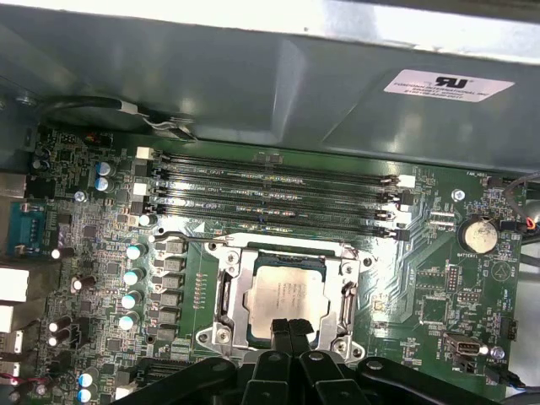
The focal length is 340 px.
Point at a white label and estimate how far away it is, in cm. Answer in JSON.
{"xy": [411, 82], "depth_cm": 9.4}
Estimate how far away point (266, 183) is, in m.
0.201
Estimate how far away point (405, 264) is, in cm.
20.4
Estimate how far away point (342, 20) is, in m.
0.054
